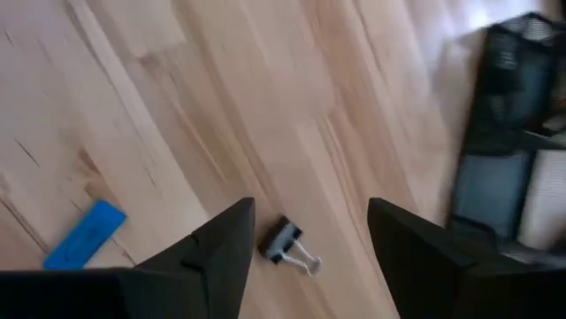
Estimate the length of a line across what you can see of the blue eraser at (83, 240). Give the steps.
Actual size ≈ 2.0 cm
Edge pixels: (71, 229), (96, 251)
Size in pixels = √((96 - 71)² + (251 - 229)²) = 33 px
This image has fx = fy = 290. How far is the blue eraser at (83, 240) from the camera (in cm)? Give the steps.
Distance from the camera = focal length × actual size / size in pixels = 290 × 2.0 / 33 = 17.6 cm
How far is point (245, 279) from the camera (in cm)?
9.2
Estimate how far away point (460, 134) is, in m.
0.279
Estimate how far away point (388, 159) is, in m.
0.255
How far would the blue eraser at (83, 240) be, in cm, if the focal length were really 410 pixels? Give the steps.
Distance from the camera = focal length × actual size / size in pixels = 410 × 2.0 / 33 = 24.8 cm
